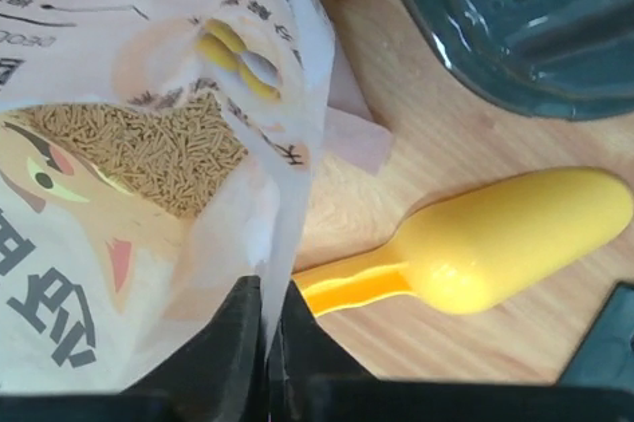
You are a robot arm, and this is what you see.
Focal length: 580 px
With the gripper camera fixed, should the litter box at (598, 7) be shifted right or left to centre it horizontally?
left
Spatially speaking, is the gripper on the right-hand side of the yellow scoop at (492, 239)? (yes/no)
no
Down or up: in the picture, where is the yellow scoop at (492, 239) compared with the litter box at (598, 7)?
down
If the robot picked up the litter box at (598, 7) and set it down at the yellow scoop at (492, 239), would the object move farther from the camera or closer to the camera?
farther
